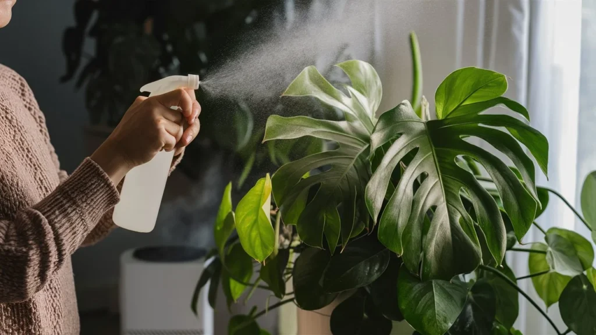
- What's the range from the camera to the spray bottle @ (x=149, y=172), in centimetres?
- About 117.2 cm from the camera.
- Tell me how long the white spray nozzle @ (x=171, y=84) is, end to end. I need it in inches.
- About 3.1 in.
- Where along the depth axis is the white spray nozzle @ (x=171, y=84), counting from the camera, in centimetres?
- The depth is 111.8 cm.
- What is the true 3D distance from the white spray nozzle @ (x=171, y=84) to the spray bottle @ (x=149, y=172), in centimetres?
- approx 13.7 cm
